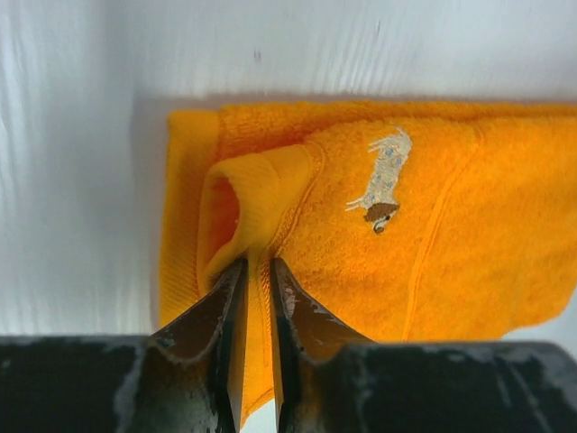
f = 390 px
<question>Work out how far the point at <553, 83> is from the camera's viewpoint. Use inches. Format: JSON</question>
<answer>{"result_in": 7.2}</answer>
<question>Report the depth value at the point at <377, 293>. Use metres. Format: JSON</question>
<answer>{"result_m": 0.178}</answer>
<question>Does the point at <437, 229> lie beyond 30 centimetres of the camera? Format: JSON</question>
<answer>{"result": false}</answer>
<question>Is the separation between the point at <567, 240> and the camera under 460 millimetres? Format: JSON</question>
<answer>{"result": true}</answer>
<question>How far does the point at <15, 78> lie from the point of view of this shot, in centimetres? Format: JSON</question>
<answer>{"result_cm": 9.4}</answer>
